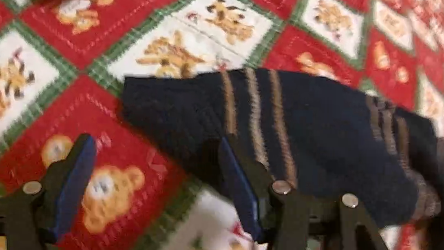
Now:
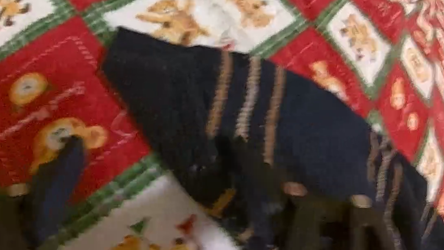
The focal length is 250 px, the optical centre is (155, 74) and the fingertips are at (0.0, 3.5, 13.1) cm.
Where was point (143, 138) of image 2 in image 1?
[177, 167]
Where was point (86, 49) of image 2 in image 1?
[102, 103]
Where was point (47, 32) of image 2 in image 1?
[59, 96]
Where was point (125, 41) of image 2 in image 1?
[135, 87]
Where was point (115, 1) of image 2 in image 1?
[113, 52]
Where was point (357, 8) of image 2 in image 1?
out of view
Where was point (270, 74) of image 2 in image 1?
[266, 80]
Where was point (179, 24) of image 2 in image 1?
[176, 58]
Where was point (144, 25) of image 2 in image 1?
[146, 68]
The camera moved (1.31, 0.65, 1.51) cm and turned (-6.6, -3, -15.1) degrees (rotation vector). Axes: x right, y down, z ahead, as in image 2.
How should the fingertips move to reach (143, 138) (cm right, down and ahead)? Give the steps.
Match in image 1: (177, 167)
Lens distortion: small
Without the rotation = (177, 167) rotated by (6.6, 3, 15.1) degrees = (169, 140)
Disparity in x = 169 − 143 = 26 px
Pixels from centre = 169 − 155 = 14 px
Depth = (focal length × move right − pixels from centre × move ahead) ÷ disparity = (250 × 1.31 − 14 × 1.51) ÷ 26 = (327.5 − 21.14) ÷ 26 = 306.36 ÷ 26 = 11.8 cm
Right of the camera = (x − centre x) × depth ÷ focal length = (143 − 155) × 11.8 ÷ 250 = -0.6 cm
Down from the camera = (y − centre y) × depth ÷ focal length = (138 − 74) × 11.8 ÷ 250 = 3.0 cm
Offset = (right, down, depth) − fingertips = (-0.6, 3.0, 11.8) − (0.0, 3.5, 13.1) = (-0.6, -0.5, -1.3) cm
Between the fingers? yes
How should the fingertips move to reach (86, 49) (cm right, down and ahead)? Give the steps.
Match in image 1: (102, 103)
Lens distortion: small
Without the rotation = (102, 103) rotated by (6.6, 3, 15.1) degrees = (114, 61)
Disparity in x = 114 − 86 = 28 px
Pixels from centre = 114 − 155 = -41 px
Depth = (focal length × move right − pixels from centre × move ahead) ÷ disparity = (250 × 1.31 − (-41) × 1.51) ÷ 28 = (327.5 − (-61.91)) ÷ 28 = 389.41 ÷ 28 = 13.9 cm
Right of the camera ≈ -4.0 cm
Down from the camera ≈ -1.5 cm
Offset = (right, down, depth) − fingertips = (-4.0, -1.5, 13.9) − (0.0, 3.5, 13.1) = (-4.0, -5.0, 0.8) cm
Between the fingers? no
